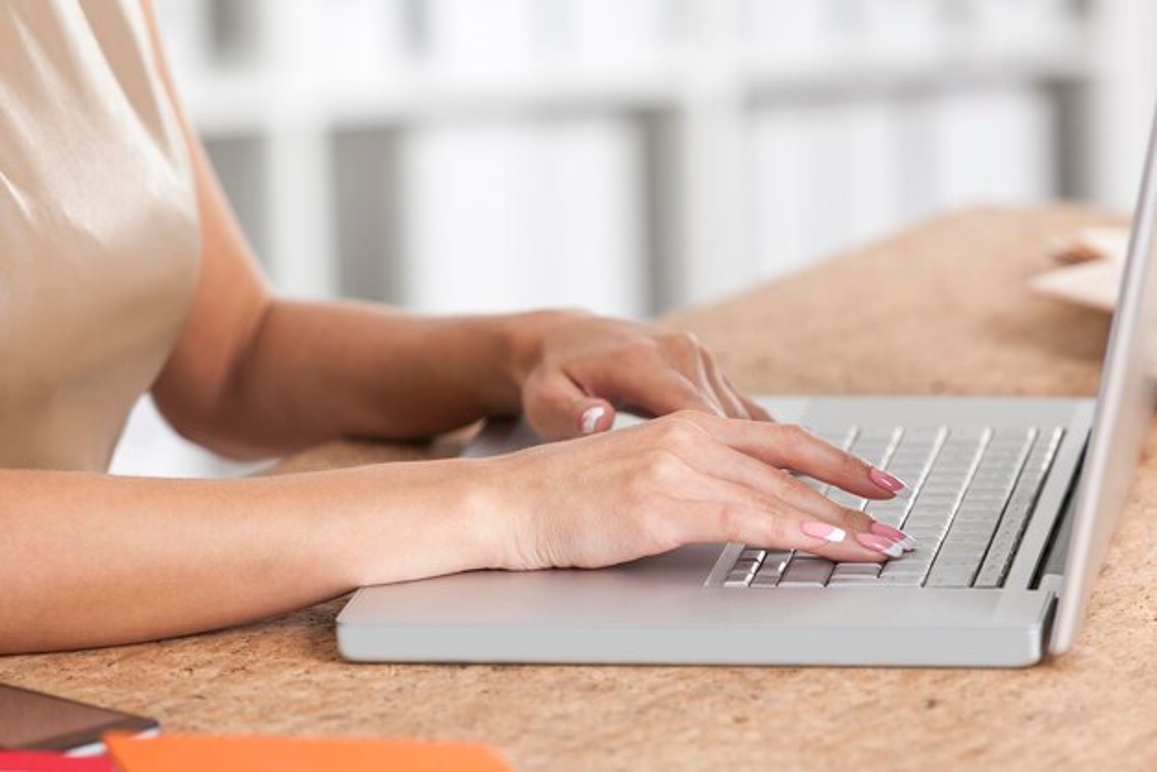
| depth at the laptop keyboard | 1.3 m |
